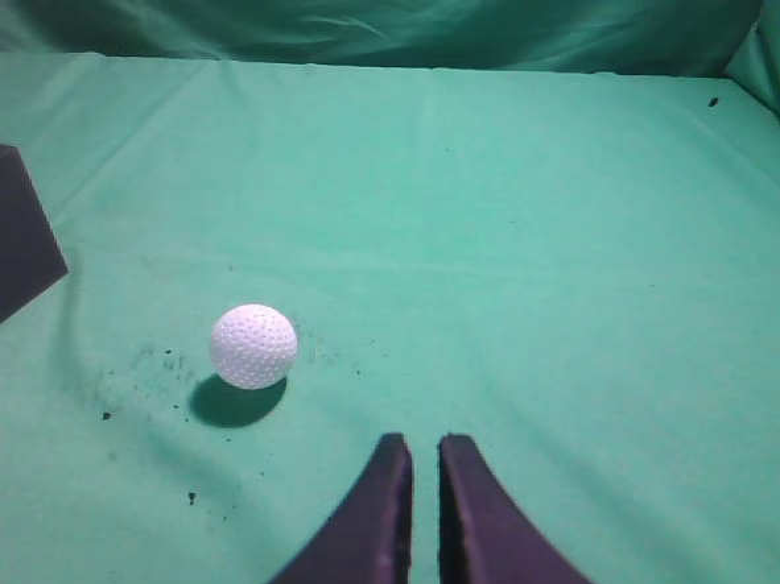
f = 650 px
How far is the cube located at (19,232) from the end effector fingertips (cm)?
31.0 centimeters
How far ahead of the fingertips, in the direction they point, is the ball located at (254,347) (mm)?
149 millimeters
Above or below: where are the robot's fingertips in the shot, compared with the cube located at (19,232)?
below
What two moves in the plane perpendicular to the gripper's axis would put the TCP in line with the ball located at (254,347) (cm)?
left: 6.9 centimeters, down: 6.5 centimeters
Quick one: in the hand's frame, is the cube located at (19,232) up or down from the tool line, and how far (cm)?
down: 3.9 centimeters
